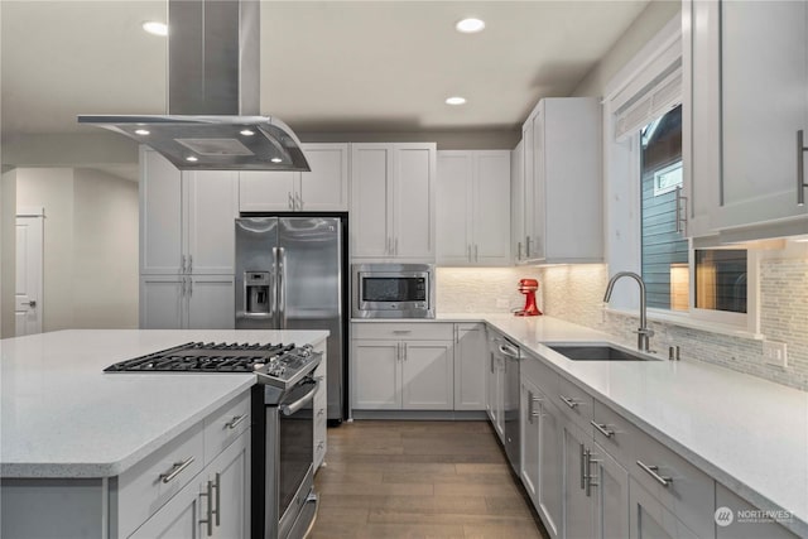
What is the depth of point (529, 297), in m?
4.54
